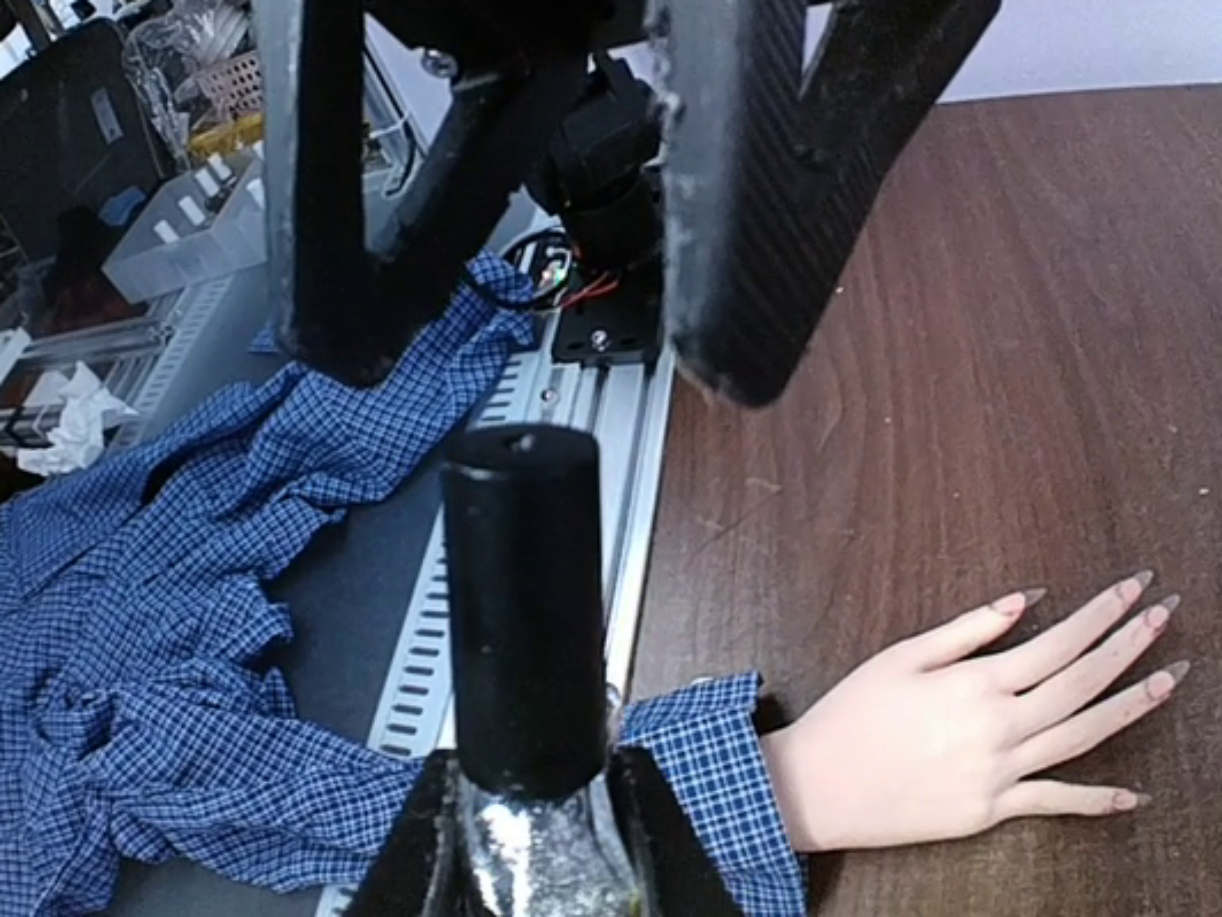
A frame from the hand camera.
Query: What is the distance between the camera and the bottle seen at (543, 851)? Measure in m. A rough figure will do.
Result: It's about 0.07 meters away.
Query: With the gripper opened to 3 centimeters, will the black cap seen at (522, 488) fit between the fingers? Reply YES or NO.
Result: YES
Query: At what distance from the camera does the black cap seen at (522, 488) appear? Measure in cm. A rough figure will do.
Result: That's 6 centimeters.
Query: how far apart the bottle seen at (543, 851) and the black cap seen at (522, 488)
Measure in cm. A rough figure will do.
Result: Straight line: 4 centimeters.
